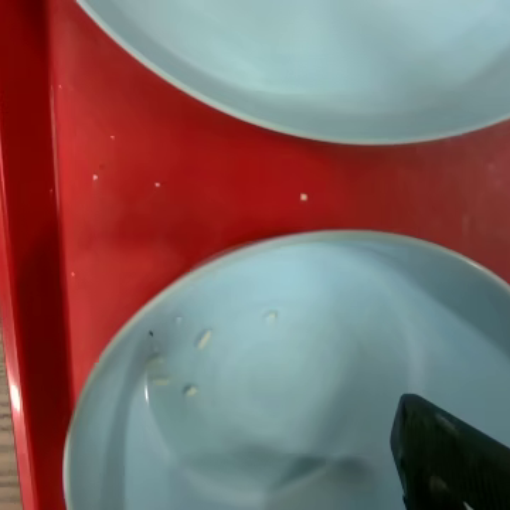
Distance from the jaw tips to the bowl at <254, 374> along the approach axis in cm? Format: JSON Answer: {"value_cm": 4.7}
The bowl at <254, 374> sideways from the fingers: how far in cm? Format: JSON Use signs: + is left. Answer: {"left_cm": -2.2}
